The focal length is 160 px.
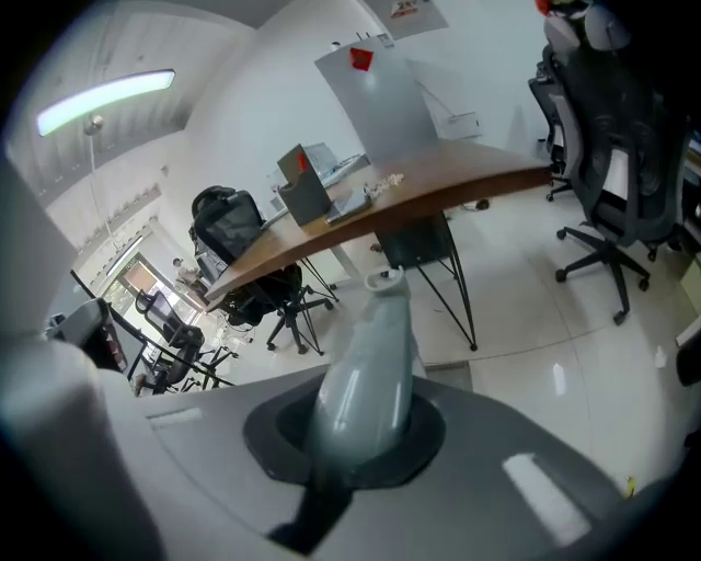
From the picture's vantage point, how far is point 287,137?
53.66 inches

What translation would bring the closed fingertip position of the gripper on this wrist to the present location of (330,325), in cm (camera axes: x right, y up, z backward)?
(-14.3, -27.1, -104.9)

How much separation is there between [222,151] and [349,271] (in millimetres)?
2289

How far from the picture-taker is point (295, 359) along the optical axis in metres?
1.070

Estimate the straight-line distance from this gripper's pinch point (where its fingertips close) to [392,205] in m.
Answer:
0.182

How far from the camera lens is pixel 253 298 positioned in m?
0.882

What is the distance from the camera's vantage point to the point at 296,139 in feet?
4.518

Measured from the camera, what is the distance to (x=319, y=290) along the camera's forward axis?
153.8 centimetres

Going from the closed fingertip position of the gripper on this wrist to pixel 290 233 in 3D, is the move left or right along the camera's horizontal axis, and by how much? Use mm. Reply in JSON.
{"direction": "left", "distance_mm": 136}

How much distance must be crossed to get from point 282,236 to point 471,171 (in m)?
0.426

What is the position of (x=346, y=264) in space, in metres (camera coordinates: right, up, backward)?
(-0.033, 0.122, -1.221)

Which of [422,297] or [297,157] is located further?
[422,297]

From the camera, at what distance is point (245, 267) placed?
15.65 inches

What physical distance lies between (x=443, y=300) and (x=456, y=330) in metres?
0.299

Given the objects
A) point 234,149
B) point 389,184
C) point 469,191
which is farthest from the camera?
point 234,149

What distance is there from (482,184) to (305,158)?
13.09 inches

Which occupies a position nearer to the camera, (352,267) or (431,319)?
(431,319)

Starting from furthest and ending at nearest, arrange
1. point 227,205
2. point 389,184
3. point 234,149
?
point 234,149 > point 227,205 > point 389,184

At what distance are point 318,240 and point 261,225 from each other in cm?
92.7

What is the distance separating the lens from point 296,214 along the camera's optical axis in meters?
0.347

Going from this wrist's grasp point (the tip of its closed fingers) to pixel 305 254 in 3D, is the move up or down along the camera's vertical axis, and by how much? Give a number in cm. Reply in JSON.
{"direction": "up", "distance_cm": 9.9}

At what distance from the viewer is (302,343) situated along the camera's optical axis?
3.740 feet

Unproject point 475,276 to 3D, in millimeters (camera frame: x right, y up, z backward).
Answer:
(739, 26, -842)

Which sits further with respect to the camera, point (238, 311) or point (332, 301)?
point (332, 301)

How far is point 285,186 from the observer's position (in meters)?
0.338

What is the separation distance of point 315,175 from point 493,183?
1.055ft

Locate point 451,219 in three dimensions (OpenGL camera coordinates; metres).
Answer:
(0.904, 0.551, -1.297)
